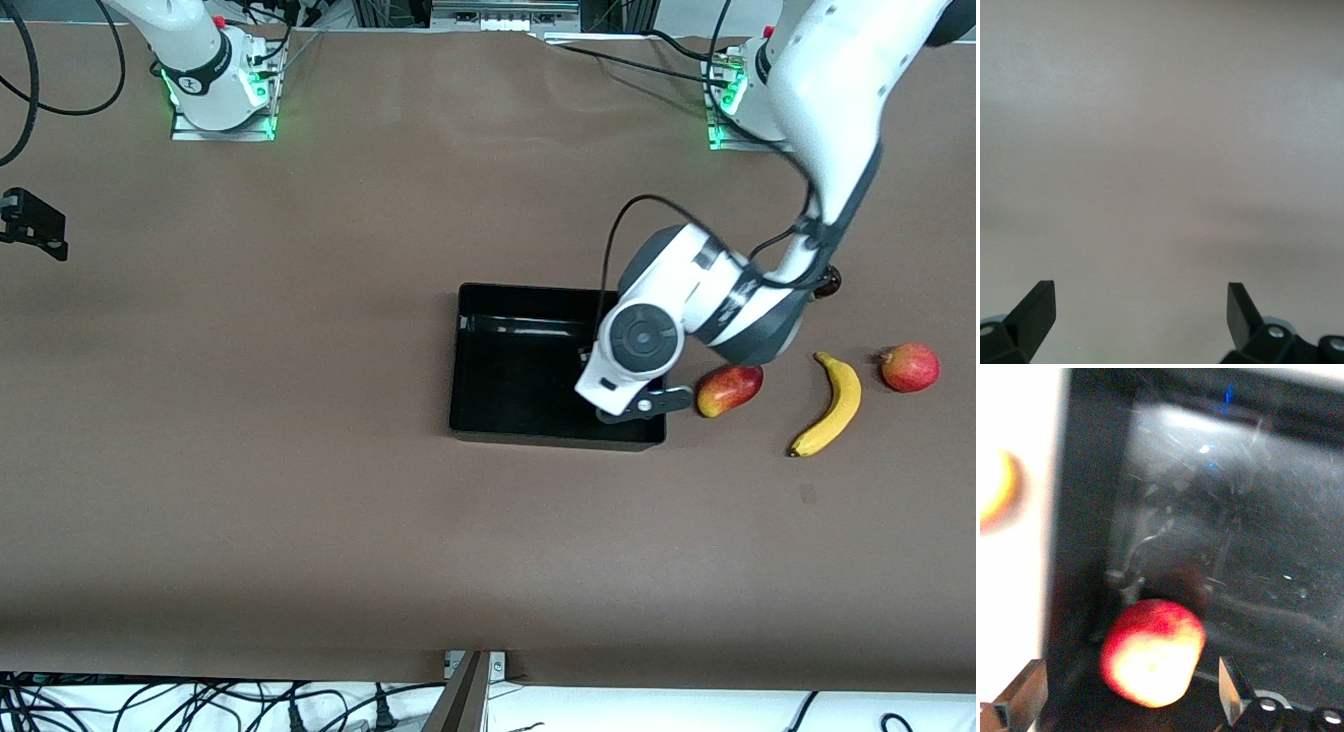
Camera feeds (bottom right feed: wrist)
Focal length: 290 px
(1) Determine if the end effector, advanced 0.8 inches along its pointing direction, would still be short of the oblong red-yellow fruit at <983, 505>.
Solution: yes
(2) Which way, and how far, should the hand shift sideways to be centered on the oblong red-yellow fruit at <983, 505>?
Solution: left by 10.7 centimeters
